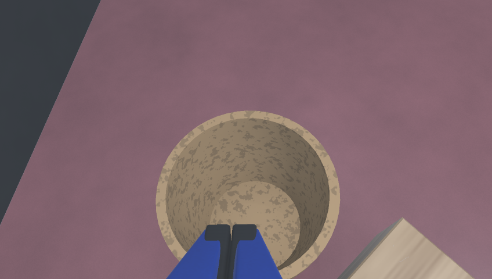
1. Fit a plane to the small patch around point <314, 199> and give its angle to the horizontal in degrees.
84 deg
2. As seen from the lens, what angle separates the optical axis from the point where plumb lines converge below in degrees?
28 deg
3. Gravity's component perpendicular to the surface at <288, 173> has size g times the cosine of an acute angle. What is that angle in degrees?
82 deg
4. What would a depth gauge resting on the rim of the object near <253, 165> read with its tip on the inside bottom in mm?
70 millimetres
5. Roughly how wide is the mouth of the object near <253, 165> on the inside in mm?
73 millimetres
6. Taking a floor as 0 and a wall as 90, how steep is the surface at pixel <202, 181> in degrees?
83 deg
